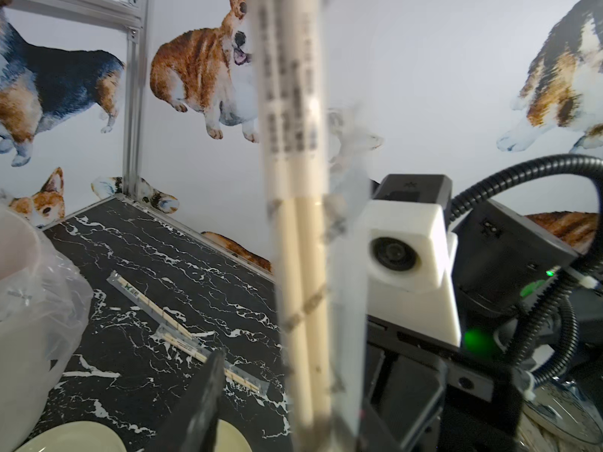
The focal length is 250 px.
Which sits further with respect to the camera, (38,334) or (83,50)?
(83,50)

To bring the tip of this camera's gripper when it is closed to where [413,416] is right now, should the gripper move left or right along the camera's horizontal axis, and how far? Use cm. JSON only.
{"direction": "right", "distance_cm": 5.7}

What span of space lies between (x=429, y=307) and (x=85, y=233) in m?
0.682

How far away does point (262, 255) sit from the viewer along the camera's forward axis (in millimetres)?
733

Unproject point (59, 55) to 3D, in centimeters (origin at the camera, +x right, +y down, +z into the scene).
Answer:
(-44.7, -29.5, 41.4)

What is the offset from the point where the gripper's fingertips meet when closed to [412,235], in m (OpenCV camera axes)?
(0.051, -0.045, 0.005)

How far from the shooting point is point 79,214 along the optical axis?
55.4cm

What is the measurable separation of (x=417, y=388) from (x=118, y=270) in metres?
0.579

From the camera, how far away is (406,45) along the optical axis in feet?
1.552

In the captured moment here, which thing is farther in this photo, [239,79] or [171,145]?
[171,145]

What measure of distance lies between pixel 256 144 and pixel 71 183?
1.466 feet

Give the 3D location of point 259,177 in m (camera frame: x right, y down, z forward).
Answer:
(-0.112, -0.116, 0.636)

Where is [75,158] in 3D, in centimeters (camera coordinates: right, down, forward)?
(-52.0, -14.6, 52.5)

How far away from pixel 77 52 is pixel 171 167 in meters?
0.294

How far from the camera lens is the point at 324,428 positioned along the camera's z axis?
6.3cm

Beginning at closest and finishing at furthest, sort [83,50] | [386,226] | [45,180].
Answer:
[386,226]
[83,50]
[45,180]

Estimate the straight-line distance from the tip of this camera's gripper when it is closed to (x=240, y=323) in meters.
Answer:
0.480

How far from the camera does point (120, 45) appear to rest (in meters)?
0.514

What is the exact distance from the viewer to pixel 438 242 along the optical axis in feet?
0.328

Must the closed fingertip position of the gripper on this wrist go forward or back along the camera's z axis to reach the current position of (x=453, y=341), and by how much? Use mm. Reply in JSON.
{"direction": "forward", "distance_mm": 42}

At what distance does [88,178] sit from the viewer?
57.6cm

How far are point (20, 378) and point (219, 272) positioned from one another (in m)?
0.410

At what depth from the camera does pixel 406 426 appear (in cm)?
11.0

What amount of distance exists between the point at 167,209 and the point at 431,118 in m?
0.712

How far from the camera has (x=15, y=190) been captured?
43.7 centimetres

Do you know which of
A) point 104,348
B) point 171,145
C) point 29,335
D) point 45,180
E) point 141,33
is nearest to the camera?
point 29,335

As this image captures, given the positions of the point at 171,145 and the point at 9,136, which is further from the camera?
the point at 171,145
